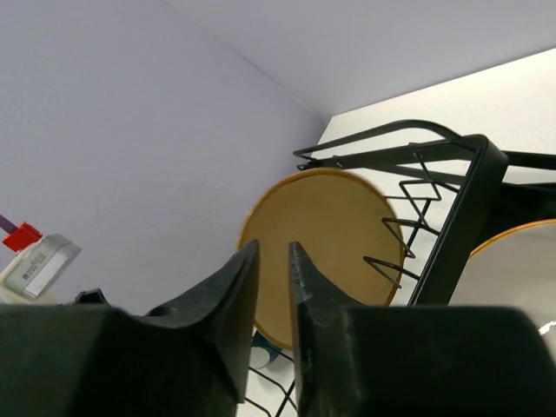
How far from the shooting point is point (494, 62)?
1.225 ft

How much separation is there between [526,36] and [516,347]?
0.401 meters

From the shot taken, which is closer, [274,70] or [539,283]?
[539,283]

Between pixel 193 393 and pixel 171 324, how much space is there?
0.051 ft

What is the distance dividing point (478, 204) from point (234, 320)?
0.419 ft

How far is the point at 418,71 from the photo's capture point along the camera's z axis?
0.453 meters

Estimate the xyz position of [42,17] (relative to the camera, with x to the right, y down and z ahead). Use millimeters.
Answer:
(-410, -319, 571)

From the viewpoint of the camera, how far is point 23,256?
0.244 m

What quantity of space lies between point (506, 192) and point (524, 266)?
0.048 metres

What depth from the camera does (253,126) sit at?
722 millimetres

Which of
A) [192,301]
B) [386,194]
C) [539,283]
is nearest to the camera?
[192,301]

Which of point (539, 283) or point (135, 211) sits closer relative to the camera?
point (539, 283)

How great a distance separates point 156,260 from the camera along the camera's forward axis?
0.675 m

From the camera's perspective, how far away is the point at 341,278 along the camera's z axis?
0.792ft

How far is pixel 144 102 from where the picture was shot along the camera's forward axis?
64.3 cm

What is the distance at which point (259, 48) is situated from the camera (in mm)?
615

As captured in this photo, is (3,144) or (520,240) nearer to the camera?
(520,240)

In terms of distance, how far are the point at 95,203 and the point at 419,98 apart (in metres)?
0.576

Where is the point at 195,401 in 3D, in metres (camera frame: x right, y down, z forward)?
(-0.018, 0.038, 0.067)

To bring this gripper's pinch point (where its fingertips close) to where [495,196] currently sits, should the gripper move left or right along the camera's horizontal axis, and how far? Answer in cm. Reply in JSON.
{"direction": "right", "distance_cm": 10.8}

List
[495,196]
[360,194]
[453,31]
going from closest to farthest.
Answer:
[495,196], [360,194], [453,31]

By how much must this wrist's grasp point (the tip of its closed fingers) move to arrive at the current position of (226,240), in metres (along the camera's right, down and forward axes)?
(-0.118, 0.052, 0.572)

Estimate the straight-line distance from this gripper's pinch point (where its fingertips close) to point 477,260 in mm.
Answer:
127

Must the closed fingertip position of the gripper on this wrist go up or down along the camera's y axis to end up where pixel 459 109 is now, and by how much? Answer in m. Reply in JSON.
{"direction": "up", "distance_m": 0.131}

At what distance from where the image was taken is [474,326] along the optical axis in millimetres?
32

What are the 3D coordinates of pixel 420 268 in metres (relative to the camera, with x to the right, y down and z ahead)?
(0.127, 0.058, 0.321)

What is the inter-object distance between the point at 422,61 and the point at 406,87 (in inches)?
2.80
